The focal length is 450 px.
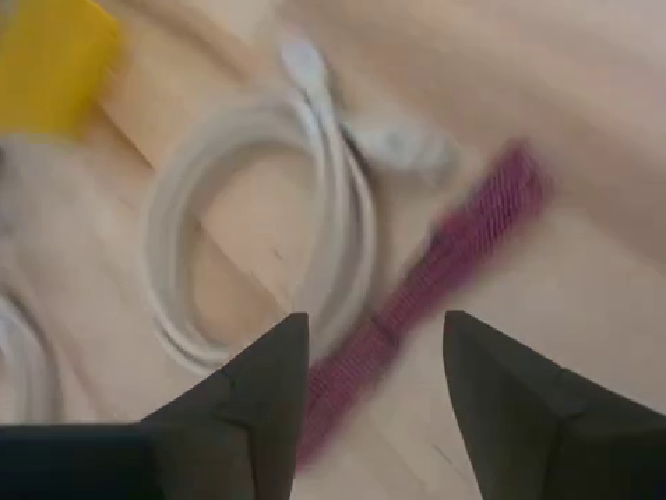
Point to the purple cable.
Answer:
(432, 284)

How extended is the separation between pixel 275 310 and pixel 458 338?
13.3cm

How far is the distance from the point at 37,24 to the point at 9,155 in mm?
157

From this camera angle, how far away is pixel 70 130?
32.5 cm

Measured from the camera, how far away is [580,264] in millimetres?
155

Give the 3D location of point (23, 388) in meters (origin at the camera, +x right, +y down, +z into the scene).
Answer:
(-0.203, 0.091, 0.294)

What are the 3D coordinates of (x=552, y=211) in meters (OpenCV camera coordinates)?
(0.079, -0.014, 0.161)

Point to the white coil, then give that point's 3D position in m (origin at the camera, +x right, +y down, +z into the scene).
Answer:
(299, 221), at (-0.016, -0.014, 0.217)

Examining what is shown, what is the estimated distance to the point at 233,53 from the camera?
0.847ft

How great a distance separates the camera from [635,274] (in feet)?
0.479

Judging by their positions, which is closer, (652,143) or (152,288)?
(652,143)

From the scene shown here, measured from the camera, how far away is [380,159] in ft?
0.654

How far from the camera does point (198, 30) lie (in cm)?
27.7

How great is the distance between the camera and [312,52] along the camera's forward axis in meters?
0.225

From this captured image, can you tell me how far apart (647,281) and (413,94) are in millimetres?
115

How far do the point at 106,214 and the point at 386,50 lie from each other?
0.206 metres

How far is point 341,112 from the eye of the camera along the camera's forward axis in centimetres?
21.4

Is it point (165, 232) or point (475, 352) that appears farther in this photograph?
point (165, 232)

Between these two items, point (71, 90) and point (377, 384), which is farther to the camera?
point (71, 90)
